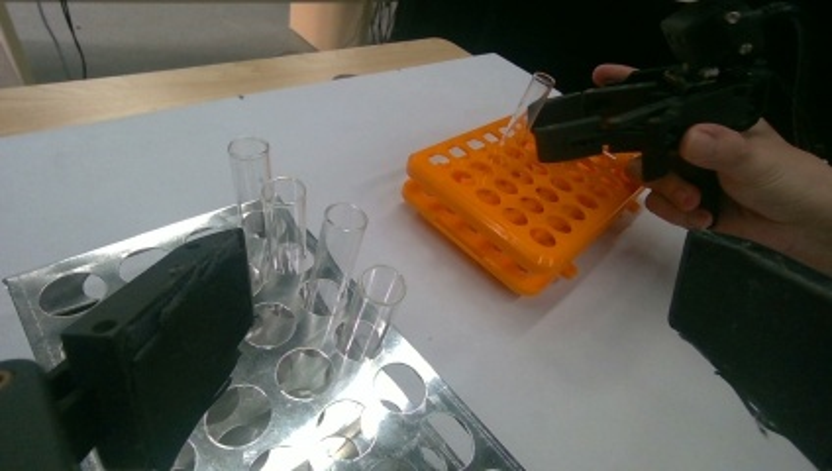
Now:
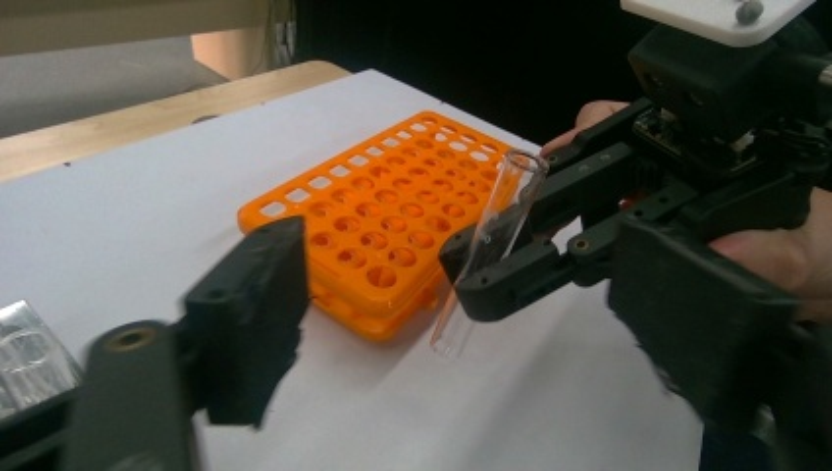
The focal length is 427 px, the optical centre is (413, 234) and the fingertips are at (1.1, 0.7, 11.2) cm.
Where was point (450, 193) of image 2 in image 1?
[593, 177]
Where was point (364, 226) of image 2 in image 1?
[521, 190]
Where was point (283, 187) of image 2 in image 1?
[445, 143]
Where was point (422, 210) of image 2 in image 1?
[572, 187]
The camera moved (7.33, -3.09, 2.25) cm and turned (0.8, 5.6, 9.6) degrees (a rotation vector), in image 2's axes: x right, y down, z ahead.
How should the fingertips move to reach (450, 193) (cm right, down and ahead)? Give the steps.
Match in image 1: (593, 177)
Lens distortion: small
Corrected for the turn = (593, 177) rotated by (-0.8, -5.6, -9.6) degrees = (535, 160)
Disparity in x = 535 - 450 = 85 px
Pixels from centre = 535 - 413 = 122 px
Depth = (focal length · move right - pixels from centre · move ahead) / disparity = (427 · 7.33 - 122 · 2.25) / 85 = (3129.91 - 274.5) / 85 = 2855.41 / 85 = 33.6 cm
Right of the camera = (x - centre x) · depth / focal length = (450 - 413) · 33.6 / 427 = 2.9 cm
Down from the camera = (y - centre y) · depth / focal length = (193 - 234) · 33.6 / 427 = -3.2 cm
Offset = (right, down, depth) - fingertips = (2.9, -3.2, 33.6) - (1.1, 0.7, 11.2) = (1.8, -3.9, 22.4) cm
Is that point where the fingertips would close? no
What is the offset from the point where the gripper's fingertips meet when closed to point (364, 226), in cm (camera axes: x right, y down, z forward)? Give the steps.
Match in image 1: (521, 190)
Lens distortion: small
Corrected for the turn = (521, 190) rotated by (-0.8, -5.6, -9.6) degrees = (469, 183)
Disparity in x = 469 - 364 = 105 px
Pixels from centre = 469 - 413 = 56 px
Depth = (focal length · move right - pixels from centre · move ahead) / disparity = (427 · 7.33 - 56 · 2.25) / 105 = (3129.91 - 126) / 105 = 3003.91 / 105 = 28.6 cm
Right of the camera = (x - centre x) · depth / focal length = (364 - 413) · 28.6 / 427 = -3.3 cm
Down from the camera = (y - centre y) · depth / focal length = (226 - 234) · 28.6 / 427 = -0.5 cm
Offset = (right, down, depth) - fingertips = (-3.3, -0.5, 28.6) - (1.1, 0.7, 11.2) = (-4.4, -1.2, 17.4) cm
Is that point where the fingertips would close? no
